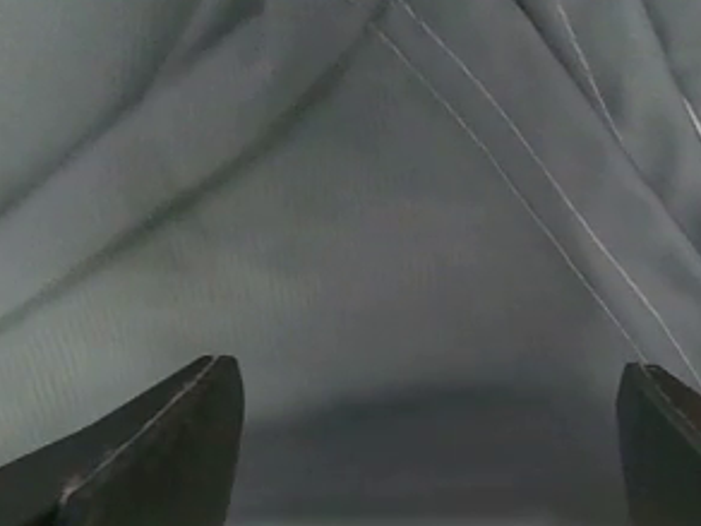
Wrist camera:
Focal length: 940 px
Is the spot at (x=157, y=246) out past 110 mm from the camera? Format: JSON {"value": true}
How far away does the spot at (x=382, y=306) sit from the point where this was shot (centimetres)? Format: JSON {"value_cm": 17.4}
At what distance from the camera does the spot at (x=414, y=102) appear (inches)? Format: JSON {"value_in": 6.2}
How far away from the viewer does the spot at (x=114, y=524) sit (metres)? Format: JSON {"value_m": 0.097}
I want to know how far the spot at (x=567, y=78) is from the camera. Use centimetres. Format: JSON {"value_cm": 15.4}
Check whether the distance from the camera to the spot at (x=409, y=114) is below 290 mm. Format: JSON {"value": true}
